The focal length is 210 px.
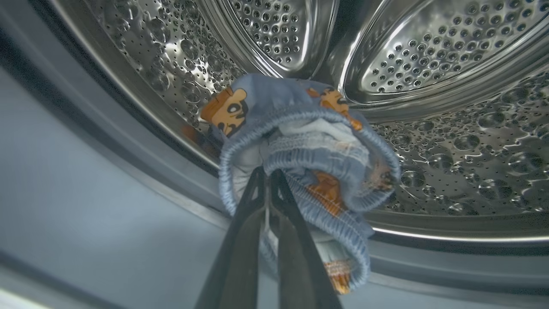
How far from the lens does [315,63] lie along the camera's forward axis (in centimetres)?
34.6

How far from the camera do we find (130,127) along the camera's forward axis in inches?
5.34
